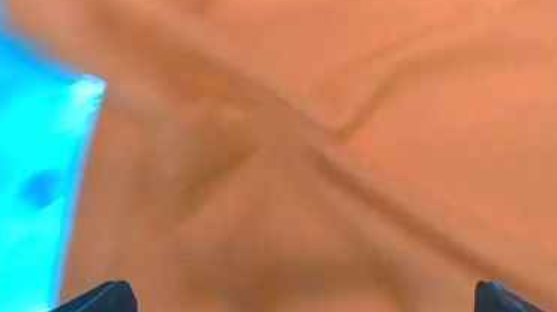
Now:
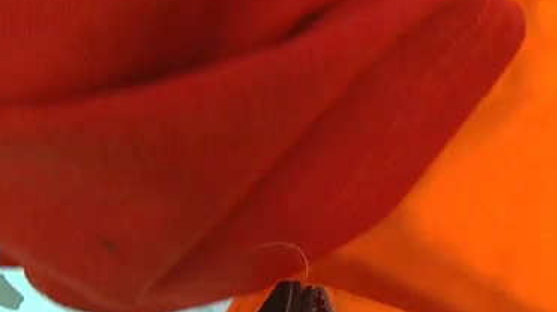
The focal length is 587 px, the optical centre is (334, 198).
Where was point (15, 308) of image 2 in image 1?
out of view
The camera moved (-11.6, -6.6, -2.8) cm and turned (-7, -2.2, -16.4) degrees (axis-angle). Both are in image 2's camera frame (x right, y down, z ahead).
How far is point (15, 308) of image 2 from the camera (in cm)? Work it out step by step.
Same point in image 1: out of view, so can't triangulate
Depth by eye ≈ 24.3 cm
